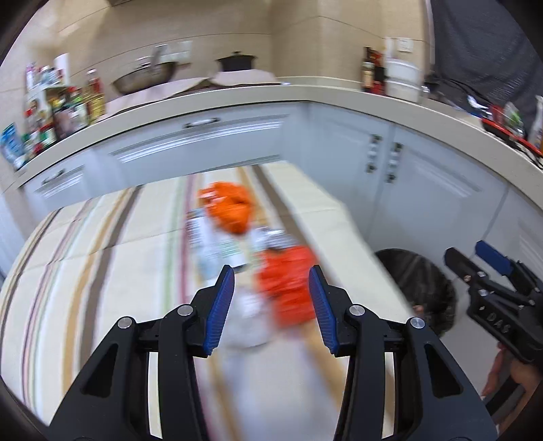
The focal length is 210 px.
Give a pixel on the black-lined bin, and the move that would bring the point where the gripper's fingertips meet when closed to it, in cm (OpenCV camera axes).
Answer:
(427, 281), offset (40.5, 12.8, 28.8)

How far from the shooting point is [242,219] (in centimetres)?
25.7

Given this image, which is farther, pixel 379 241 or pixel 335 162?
pixel 335 162

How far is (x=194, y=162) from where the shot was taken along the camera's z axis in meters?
0.673

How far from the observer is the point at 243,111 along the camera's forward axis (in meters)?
0.653

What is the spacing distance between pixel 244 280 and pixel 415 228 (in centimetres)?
49.5

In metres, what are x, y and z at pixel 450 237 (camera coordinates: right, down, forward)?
(0.436, 0.045, 0.376)

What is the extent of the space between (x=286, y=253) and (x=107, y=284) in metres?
0.237

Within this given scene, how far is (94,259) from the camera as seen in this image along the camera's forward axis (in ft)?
0.771

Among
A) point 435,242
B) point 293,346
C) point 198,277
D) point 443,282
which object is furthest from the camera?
point 435,242

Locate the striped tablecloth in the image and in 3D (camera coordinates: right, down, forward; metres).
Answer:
[101,257], at (-0.262, 0.059, 0.239)

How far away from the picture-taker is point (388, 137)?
474 millimetres

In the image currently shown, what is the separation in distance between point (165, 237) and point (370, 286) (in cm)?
27.7

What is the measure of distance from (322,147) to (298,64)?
0.510m

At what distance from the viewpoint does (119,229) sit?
0.968 ft

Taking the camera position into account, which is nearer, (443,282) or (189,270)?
(189,270)

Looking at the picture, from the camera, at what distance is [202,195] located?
0.997ft

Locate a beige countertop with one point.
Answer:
(305,95)

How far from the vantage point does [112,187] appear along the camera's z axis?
57.6 centimetres

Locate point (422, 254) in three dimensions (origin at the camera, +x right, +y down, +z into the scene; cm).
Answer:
(41.6, 9.9, 46.8)
